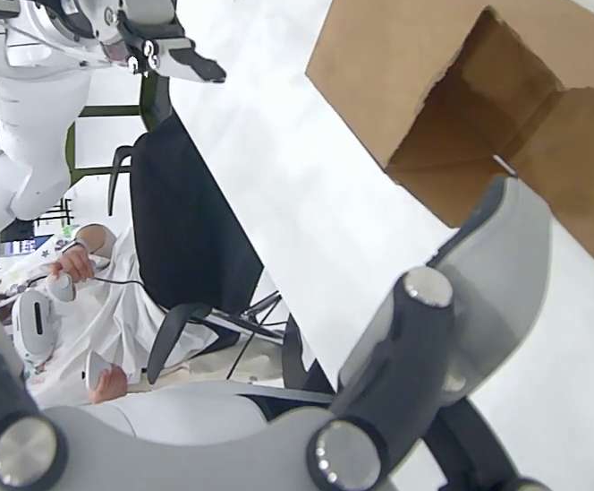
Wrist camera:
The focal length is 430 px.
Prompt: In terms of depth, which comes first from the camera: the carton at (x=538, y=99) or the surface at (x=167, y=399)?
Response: The carton at (x=538, y=99) is in front.

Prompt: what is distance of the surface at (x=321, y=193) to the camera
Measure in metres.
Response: Somewhere near 0.394 metres.

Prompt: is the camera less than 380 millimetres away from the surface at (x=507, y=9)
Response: Yes

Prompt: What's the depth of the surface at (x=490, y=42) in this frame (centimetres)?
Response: Its depth is about 22.0 centimetres.

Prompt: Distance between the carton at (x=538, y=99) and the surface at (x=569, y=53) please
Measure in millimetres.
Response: Roughly 65 millimetres.

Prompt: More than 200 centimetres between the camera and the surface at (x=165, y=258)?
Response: No

